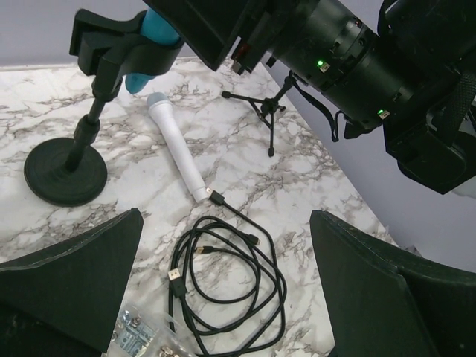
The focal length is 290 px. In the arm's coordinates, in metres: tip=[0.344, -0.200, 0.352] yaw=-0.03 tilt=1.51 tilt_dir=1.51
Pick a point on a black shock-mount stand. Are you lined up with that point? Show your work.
Black shock-mount stand: pixel (65, 170)
Going straight down, the gripper lands at: (117, 323)
Offset right in the image: about -0.126 m
Offset up in the image: about 0.193 m
Image right, in the arm's axes = (cos(yaw), sin(yaw)) = (cos(-0.03), sin(-0.03)) = (1.000, -0.030)
Image up, in the arm's axes = (-sin(yaw), cos(yaw)) = (0.030, 1.000)
Move = offset right * image right + offset up * image up = -0.126 * (1.000, -0.030) + 0.193 * (0.030, 1.000) = (-0.120, 0.197) m
Target = tip + move = (0.344, -0.200) + (-0.120, 0.197) = (0.224, -0.003) m
Distance to move = sqrt((-0.120)^2 + 0.197^2) = 0.231 m
Lined up (within 0.02 m)? 0.231 >= 0.02, so no
